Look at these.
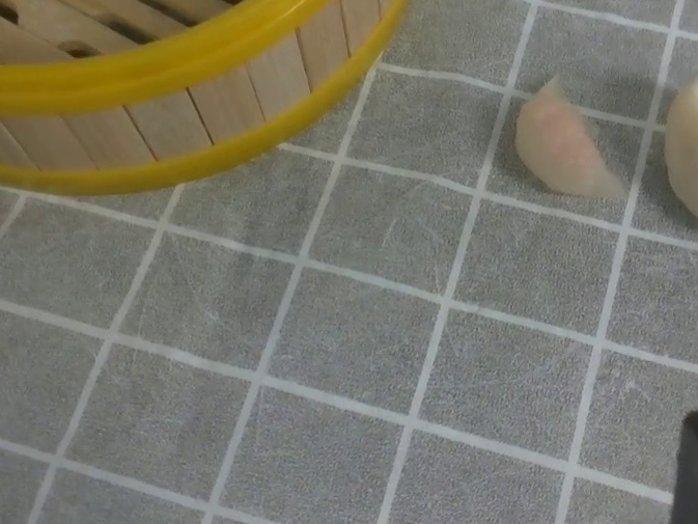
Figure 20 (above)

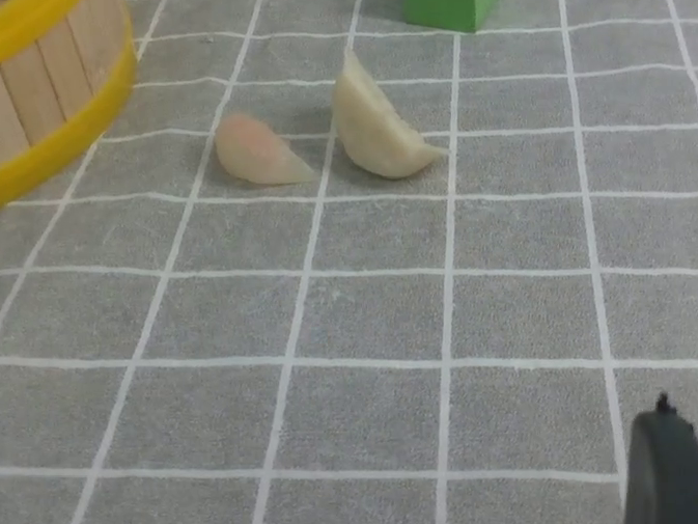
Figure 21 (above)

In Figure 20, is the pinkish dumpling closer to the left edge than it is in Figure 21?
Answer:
No
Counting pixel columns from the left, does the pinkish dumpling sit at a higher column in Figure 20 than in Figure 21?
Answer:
Yes
